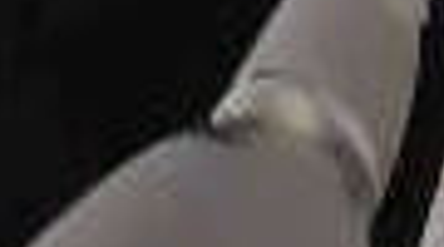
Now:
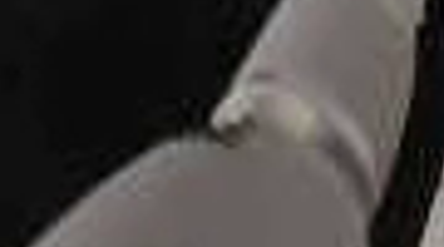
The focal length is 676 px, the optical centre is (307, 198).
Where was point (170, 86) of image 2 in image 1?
[172, 82]
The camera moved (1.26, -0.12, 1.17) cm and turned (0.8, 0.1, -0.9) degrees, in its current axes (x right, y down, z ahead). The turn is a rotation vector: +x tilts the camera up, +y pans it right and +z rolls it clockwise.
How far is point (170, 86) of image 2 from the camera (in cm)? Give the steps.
Match in image 1: (172, 82)
Lens distortion: too large to triangulate
Depth ≈ 75.6 cm
